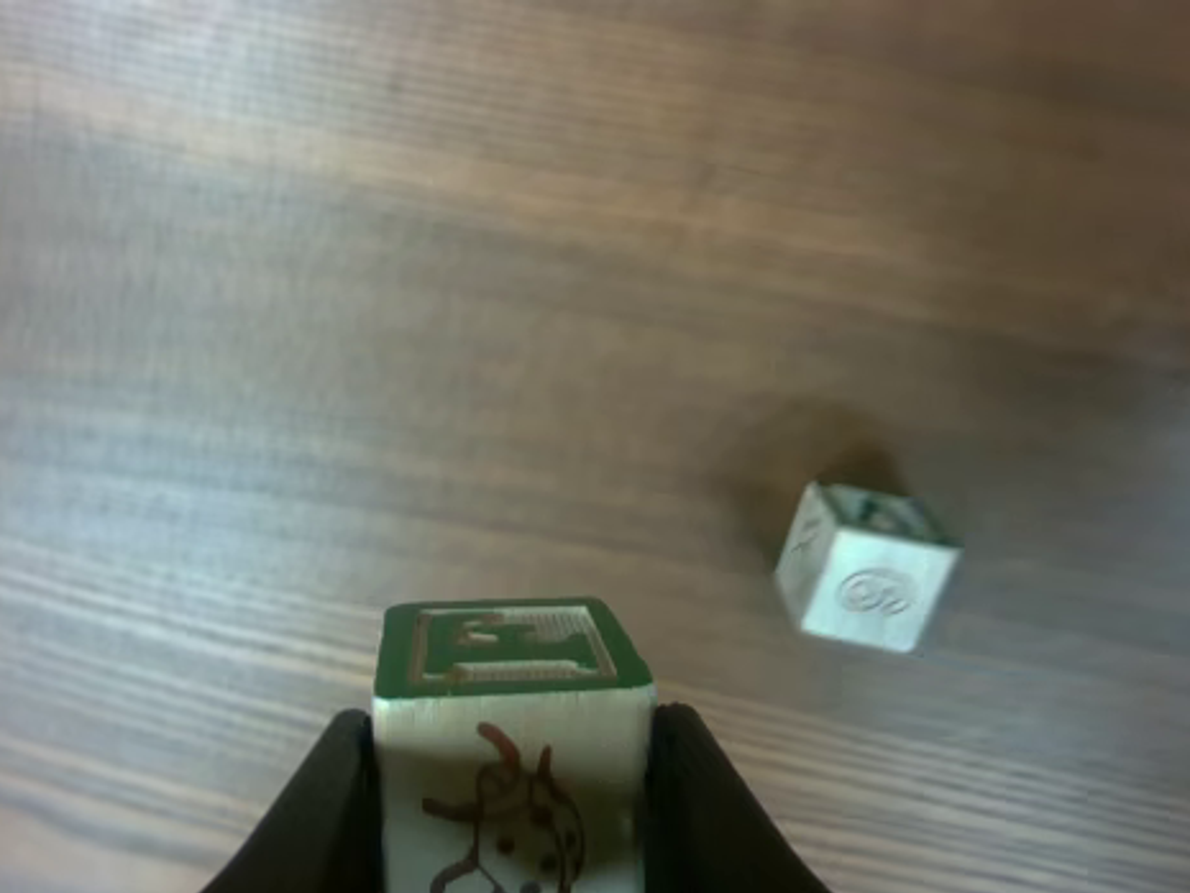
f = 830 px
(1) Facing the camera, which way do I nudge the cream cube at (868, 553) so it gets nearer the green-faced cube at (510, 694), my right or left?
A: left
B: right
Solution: B
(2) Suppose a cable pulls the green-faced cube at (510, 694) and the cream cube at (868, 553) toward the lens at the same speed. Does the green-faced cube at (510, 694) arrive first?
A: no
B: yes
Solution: B
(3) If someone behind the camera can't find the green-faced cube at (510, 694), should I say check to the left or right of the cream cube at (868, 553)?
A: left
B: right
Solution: A
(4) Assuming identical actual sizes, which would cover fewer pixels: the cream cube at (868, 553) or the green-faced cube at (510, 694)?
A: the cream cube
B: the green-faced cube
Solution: A
